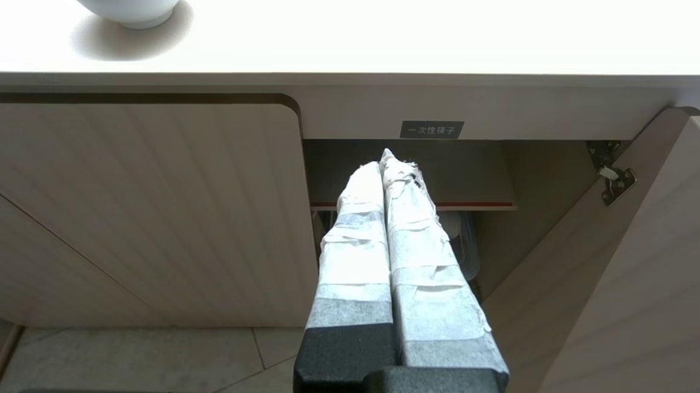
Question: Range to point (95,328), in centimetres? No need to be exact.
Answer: 112 centimetres

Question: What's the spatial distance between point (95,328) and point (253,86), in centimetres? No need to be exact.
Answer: 110 centimetres

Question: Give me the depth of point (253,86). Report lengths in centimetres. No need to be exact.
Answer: 38 centimetres

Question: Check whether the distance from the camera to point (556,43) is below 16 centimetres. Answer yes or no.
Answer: no

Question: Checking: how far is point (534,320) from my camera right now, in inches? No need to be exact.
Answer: 29 inches

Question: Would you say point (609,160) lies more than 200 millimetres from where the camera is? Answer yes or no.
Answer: yes

